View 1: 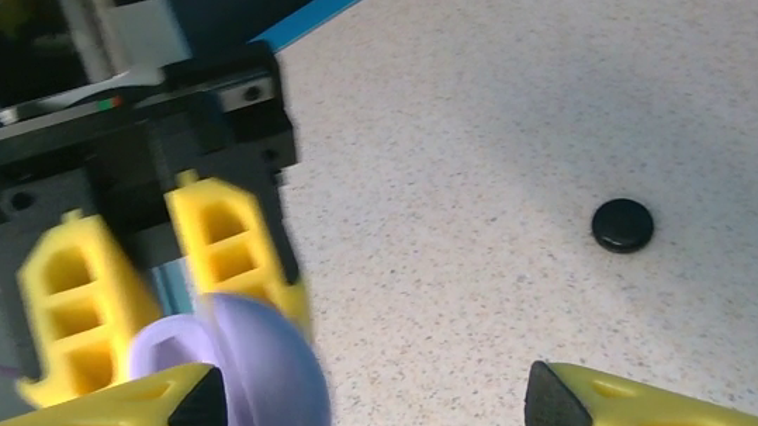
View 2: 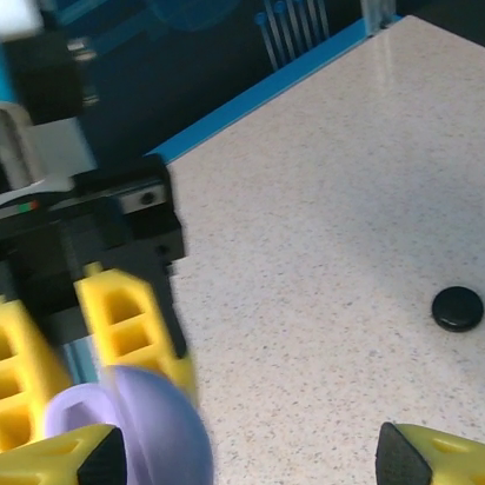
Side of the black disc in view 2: right.
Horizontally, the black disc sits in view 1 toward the right.
